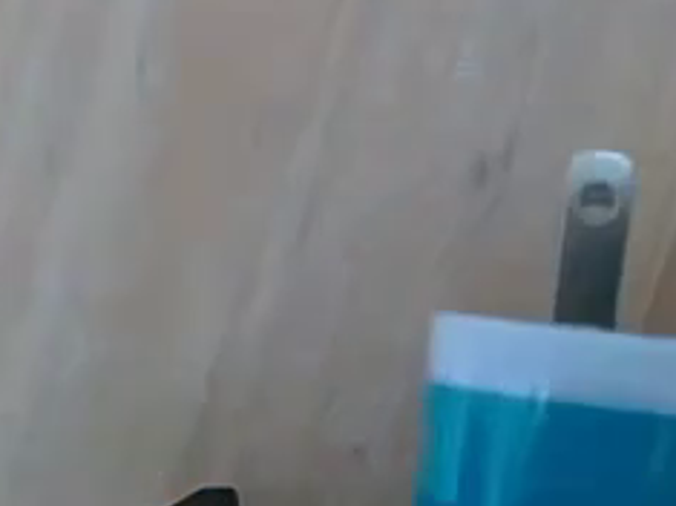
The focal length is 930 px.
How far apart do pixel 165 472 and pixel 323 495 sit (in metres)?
0.020

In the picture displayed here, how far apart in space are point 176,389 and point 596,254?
55 millimetres

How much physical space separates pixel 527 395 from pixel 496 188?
3.6cm

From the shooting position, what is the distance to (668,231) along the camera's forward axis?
0.111 metres

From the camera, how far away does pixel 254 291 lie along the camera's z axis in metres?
0.117

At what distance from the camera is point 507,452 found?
0.086 meters

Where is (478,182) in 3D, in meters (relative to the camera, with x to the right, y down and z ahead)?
(0.017, -0.008, 0.114)

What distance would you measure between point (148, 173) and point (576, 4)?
0.185 ft

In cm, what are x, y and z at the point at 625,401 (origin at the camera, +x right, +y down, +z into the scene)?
(2.7, 1.4, 8.3)

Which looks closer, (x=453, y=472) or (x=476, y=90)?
(x=453, y=472)

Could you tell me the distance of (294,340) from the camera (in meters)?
0.116

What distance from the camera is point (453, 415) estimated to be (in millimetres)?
89

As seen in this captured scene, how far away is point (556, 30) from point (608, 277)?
31 millimetres

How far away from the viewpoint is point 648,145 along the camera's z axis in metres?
0.112

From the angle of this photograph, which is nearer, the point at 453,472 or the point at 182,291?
the point at 453,472

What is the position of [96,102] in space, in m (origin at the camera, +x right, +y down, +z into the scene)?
(-0.030, -0.018, 0.122)

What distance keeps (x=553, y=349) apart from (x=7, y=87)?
0.078 m

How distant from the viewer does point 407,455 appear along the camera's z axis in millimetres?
114

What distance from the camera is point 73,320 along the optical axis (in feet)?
0.395

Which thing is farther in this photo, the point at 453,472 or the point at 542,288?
the point at 542,288

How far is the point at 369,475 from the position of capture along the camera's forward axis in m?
0.114
